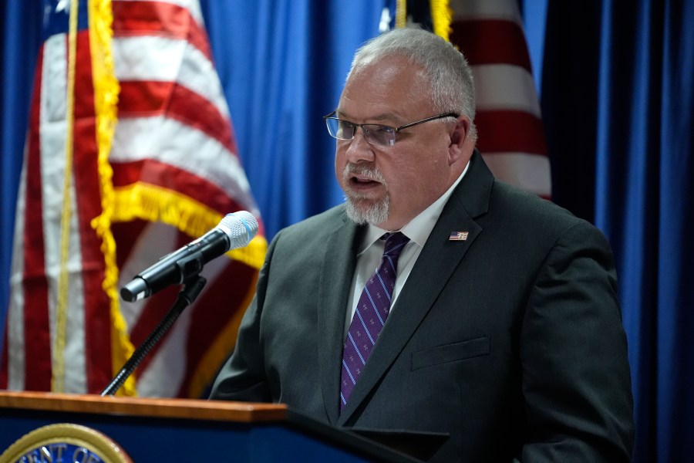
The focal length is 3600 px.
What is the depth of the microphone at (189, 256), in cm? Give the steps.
Edges: (126, 302), (255, 216)
Physical size across the view: about 20.9 cm
Size in the image = sqrt((255 - 126)^2 + (302 - 216)^2) = 155 px
Distance from the camera = focal length * physical size / size in the image = 3600 * 20.9 / 155 = 485.4 cm
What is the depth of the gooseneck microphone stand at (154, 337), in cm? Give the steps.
Edges: (201, 276), (110, 395)
Physical size across the view: about 20.2 cm
Size in the image = sqrt((201 - 110)^2 + (395 - 276)^2) = 150 px
Distance from the camera = focal length * physical size / size in the image = 3600 * 20.2 / 150 = 484.8 cm
